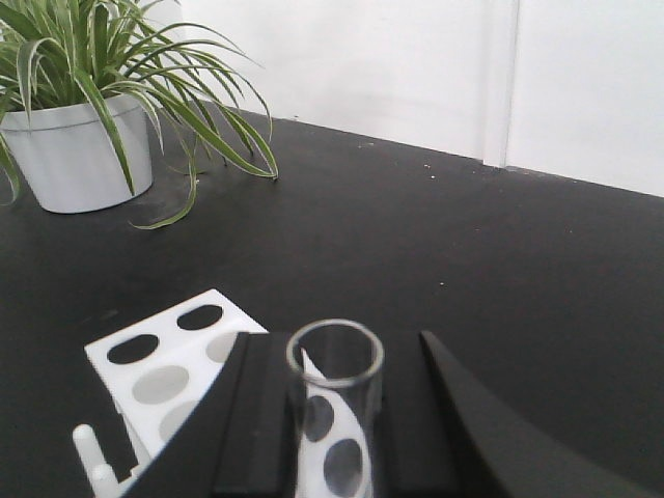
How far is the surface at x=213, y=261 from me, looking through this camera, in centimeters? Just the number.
52.5
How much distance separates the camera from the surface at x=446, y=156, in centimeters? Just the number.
75.9
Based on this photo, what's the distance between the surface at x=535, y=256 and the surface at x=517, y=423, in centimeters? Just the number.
44.5
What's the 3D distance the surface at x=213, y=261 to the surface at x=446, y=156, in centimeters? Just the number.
40.0
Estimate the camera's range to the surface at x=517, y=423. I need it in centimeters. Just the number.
8.0
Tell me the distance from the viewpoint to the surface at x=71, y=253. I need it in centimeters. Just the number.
56.3
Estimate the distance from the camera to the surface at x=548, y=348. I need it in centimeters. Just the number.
37.9
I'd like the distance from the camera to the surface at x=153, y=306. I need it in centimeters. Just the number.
46.1
